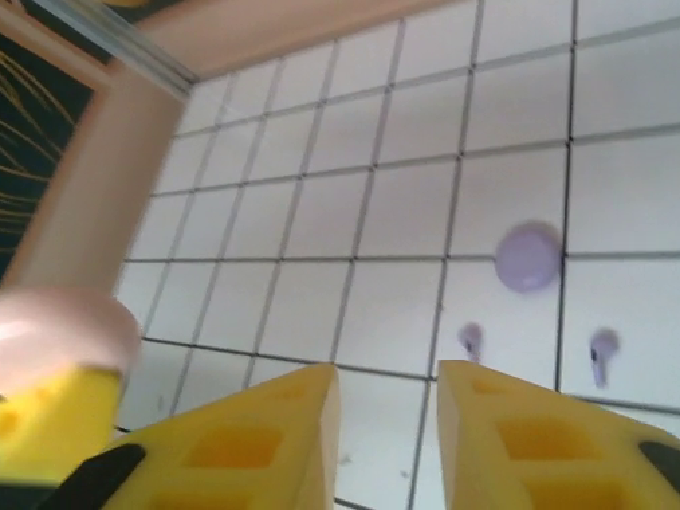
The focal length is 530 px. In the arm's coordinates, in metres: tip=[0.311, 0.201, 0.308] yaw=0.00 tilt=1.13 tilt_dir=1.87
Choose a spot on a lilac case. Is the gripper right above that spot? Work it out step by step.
Lilac case: at (527, 257)
Spot straight below the gripper: (669, 490)
Offset right in the picture ≈ -0.050 m
Offset up in the picture ≈ 0.154 m
Picture right, in the arm's axes = (cos(yaw), sin(yaw)) = (cos(0.00), sin(0.00)) = (1.000, 0.000)
Picture up, in the arm's axes = (-sin(yaw), cos(yaw)) = (0.000, 1.000)
Move = offset right × picture right + offset up × picture up = -0.050 × (1.000, 0.000) + 0.154 × (0.000, 1.000) = (-0.050, 0.154) m
New position = tip + move = (0.311, 0.201) + (-0.050, 0.154) = (0.261, 0.355) m
Distance to move = √((-0.050)² + 0.154²) = 0.162 m
Lined up (within 0.02 m)? 0.162 ≥ 0.02, so no
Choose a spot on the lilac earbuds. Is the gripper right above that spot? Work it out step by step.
Lilac earbuds: at (470, 338)
Spot straight below the gripper: (669, 490)
Offset right in the picture ≈ -0.110 m
Offset up in the picture ≈ 0.108 m
Picture right, in the arm's axes = (cos(yaw), sin(yaw)) = (cos(0.00), sin(0.00)) = (1.000, 0.000)
Picture up, in the arm's axes = (-sin(yaw), cos(yaw)) = (0.000, 1.000)
Move = offset right × picture right + offset up × picture up = -0.110 × (1.000, 0.000) + 0.108 × (0.000, 1.000) = (-0.110, 0.108) m
New position = tip + move = (0.311, 0.201) + (-0.110, 0.108) = (0.201, 0.309) m
Distance to move = √((-0.110)² + 0.108²) = 0.154 m
Lined up (within 0.02 m)? 0.154 ≥ 0.02, so no
